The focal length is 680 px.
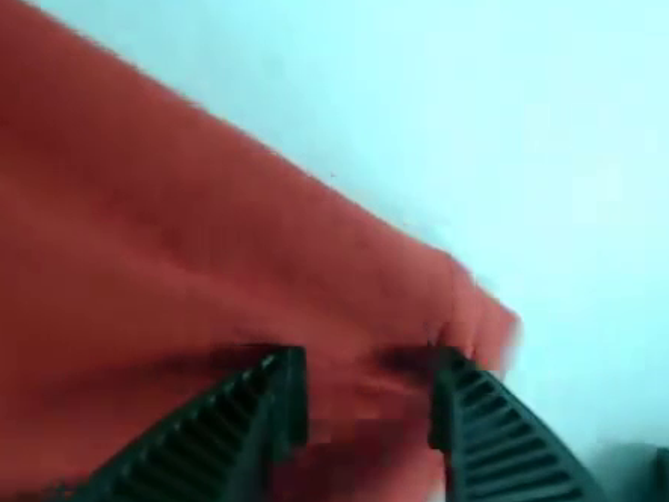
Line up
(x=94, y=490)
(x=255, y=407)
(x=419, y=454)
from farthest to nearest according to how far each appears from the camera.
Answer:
(x=419, y=454), (x=255, y=407), (x=94, y=490)

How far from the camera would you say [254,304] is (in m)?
0.133

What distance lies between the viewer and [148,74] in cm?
12.1

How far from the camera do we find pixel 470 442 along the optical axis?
10.0 centimetres

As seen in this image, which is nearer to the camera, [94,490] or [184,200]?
[94,490]

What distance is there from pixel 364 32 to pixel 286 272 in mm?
47

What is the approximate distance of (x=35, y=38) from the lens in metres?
0.116

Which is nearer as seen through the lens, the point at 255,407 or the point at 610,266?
the point at 255,407

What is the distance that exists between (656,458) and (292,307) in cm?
8.5

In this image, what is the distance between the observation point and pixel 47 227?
12.4 centimetres

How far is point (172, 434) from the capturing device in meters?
0.103

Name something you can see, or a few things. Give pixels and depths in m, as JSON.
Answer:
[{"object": "red shirt", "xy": [46, 245], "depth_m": 0.124}]

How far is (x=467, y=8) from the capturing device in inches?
5.12

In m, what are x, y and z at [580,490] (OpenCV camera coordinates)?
(0.033, 0.032, 0.089)

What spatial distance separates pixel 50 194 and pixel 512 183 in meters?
0.087

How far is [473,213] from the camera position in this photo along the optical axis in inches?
5.33

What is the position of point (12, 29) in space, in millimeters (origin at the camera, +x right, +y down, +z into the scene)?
(-53, -37, 115)

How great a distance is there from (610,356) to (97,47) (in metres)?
0.118
